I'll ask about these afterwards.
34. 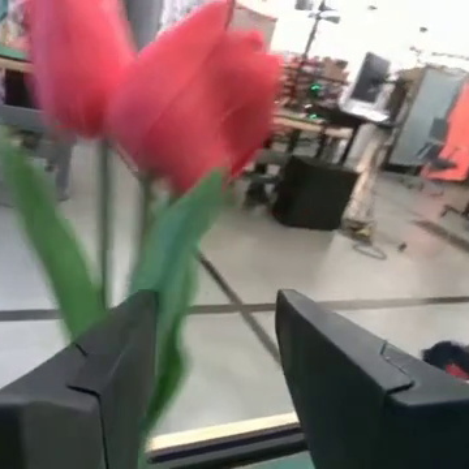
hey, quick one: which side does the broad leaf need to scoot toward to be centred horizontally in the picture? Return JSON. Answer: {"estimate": "right"}
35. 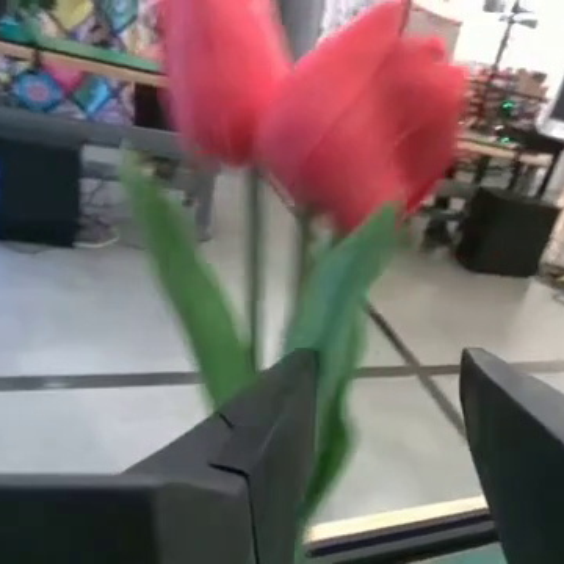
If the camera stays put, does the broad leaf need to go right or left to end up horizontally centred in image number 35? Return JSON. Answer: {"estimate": "right"}
